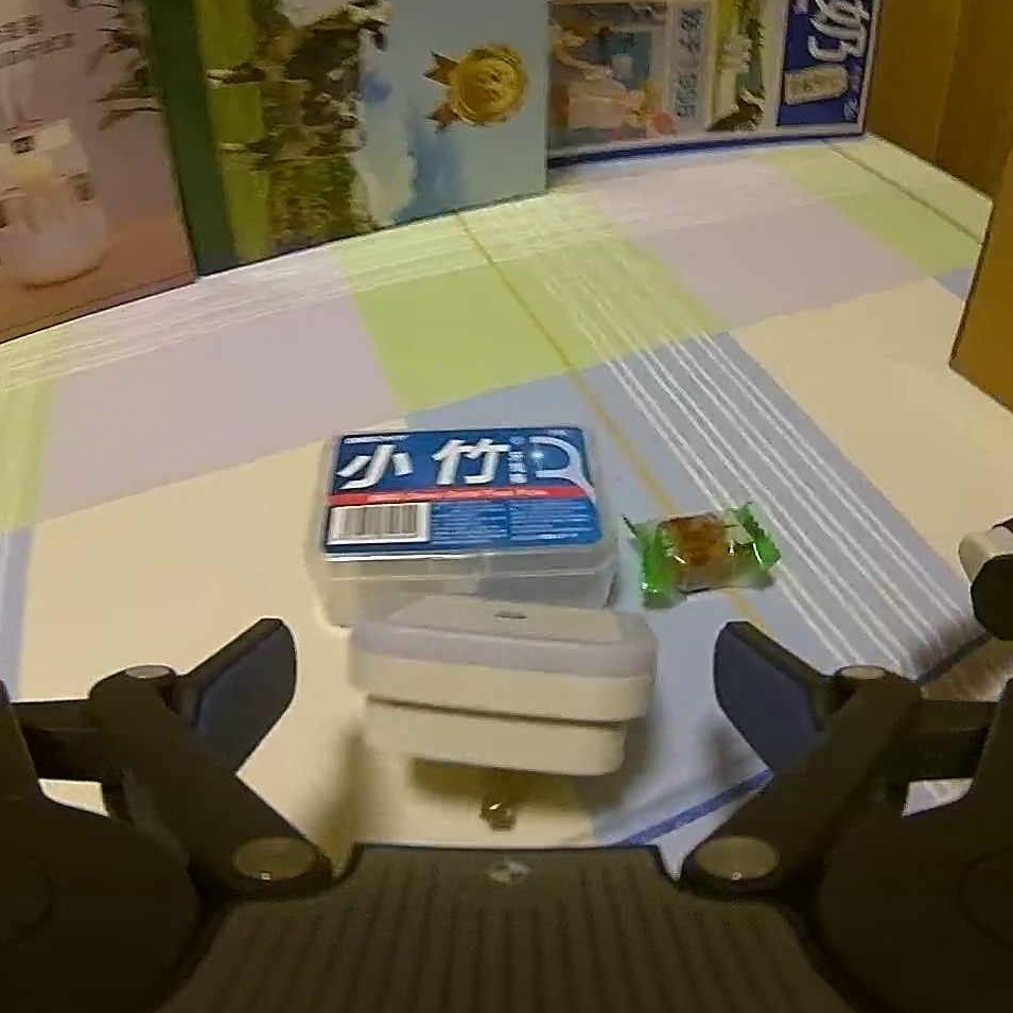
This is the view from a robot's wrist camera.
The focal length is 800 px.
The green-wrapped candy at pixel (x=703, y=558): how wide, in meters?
0.023 m
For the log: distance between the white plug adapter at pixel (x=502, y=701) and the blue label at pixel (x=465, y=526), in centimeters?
6.7 cm
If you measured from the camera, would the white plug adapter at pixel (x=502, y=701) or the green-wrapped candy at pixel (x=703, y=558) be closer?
The white plug adapter
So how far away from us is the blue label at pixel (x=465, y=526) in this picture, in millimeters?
208 mm
